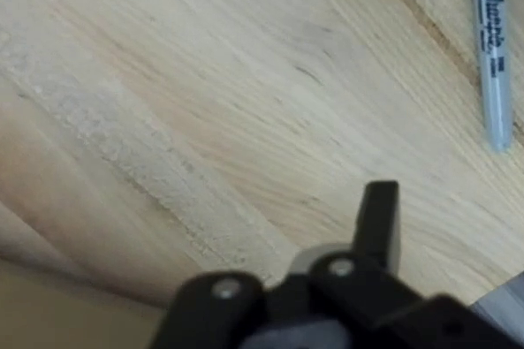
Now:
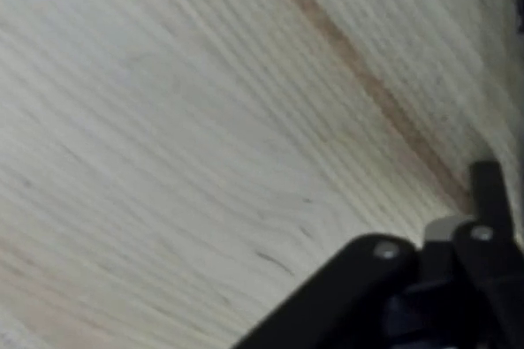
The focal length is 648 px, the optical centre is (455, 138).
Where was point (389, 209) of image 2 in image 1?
[381, 36]
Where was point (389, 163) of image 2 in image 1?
[379, 3]
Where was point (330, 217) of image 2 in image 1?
[342, 42]
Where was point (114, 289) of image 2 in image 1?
[208, 91]
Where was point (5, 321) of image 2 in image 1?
[144, 111]
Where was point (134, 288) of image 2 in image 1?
[220, 90]
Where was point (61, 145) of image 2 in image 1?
out of view
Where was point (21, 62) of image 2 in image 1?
out of view
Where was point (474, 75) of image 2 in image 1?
out of view
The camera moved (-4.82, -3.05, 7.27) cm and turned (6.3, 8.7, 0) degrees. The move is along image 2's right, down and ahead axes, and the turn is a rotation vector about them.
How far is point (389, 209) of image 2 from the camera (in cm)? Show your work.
Same point in image 1: (381, 36)
Lens distortion: small
Without the rotation = (381, 36) rotated by (-6.3, -8.7, 0) degrees = (280, 106)
Disparity in x = 280 - 389 = -109 px
Pixels from centre = 280 - 455 = -175 px
Depth = (focal length × move right - pixels from centre × move ahead) / disparity = (648 × (-4.82) - (-175) × 7.27) / (-109) = (-3123.36 - (-1272.25)) / (-109) = -1851.11 / (-109) = 17.0 cm
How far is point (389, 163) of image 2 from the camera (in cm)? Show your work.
Same point in image 1: (379, 3)
Lens distortion: small
Without the rotation = (379, 3) rotated by (-6.3, -8.7, 0) degrees = (279, 73)
Disparity in x = 279 - 389 = -110 px
Pixels from centre = 279 - 455 = -176 px
Depth = (focal length × move right - pixels from centre × move ahead) / disparity = (648 × (-4.82) - (-176) × 7.27) / (-110) = (-3123.36 - (-1279.52)) / (-110) = -1843.84 / (-110) = 16.8 cm
